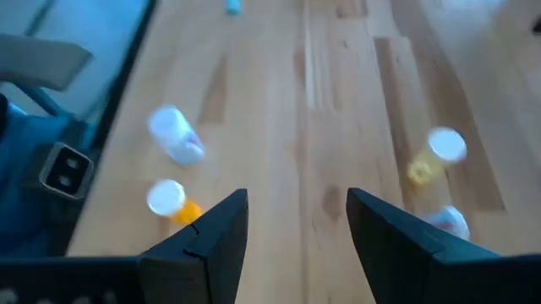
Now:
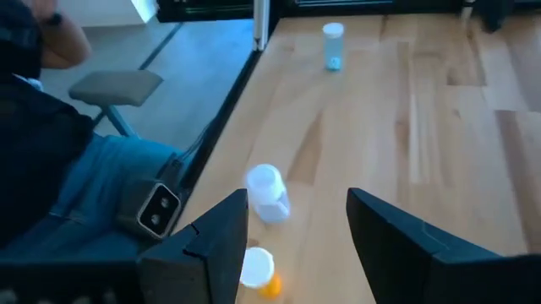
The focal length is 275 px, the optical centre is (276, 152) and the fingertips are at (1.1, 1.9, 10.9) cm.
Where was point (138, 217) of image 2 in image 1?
[42, 180]
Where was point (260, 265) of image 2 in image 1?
[169, 195]
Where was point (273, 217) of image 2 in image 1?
[189, 159]
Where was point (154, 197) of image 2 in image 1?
[58, 159]
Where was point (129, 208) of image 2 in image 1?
[29, 172]
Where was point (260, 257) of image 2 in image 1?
[171, 189]
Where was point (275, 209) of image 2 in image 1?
[189, 151]
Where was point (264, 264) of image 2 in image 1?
[173, 194]
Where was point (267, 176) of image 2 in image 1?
[170, 118]
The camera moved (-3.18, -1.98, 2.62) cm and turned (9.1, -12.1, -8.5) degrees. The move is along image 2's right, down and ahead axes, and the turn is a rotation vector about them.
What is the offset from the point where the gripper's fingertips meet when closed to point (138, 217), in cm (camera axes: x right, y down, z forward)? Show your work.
Same point in image 1: (42, 180)
Lens distortion: small
With the camera's turn undone = (42, 180) rotated by (-9.1, 12.1, 8.5) degrees = (121, 191)
Disparity in y = 191 − 217 = -26 px
Pixels from centre = 191 − 152 = 39 px
Depth = (focal length × move down − pixels from centre × move ahead) ÷ disparity = (275 × (-1.98) − 39 × 2.62) ÷ (-26) = (-544.5 − 102.18) ÷ (-26) = -646.68 ÷ (-26) = 24.9 cm
Right of the camera ≈ -12.7 cm
Down from the camera ≈ 5.9 cm
Offset = (right, down, depth) − fingertips = (-12.7, 5.9, 24.9) − (1.1, 1.9, 10.9) = (-13.8, 4.0, 14.0) cm
Between the fingers? no
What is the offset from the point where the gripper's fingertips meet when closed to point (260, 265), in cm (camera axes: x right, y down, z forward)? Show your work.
Same point in image 1: (169, 195)
Lens distortion: small
With the camera's turn undone = (169, 195) rotated by (-9.1, 12.1, 8.5) degrees = (221, 225)
Disparity in y = 225 − 265 = -40 px
Pixels from centre = 225 − 152 = 73 px
Depth = (focal length × move down − pixels from centre × move ahead) ÷ disparity = (275 × (-1.98) − 73 × 2.62) ÷ (-40) = (-544.5 − 191.26) ÷ (-40) = -735.76 ÷ (-40) = 18.4 cm
Right of the camera = (x − centre x) × depth ÷ focal length = (260 − 276) × 18.4 ÷ 275 = -1.1 cm
Down from the camera = (y − centre y) × depth ÷ focal length = (265 − 152) × 18.4 ÷ 275 = 7.6 cm
Offset = (right, down, depth) − fingertips = (-1.1, 7.6, 18.4) − (1.1, 1.9, 10.9) = (-2.2, 5.7, 7.5) cm
Between the fingers? no
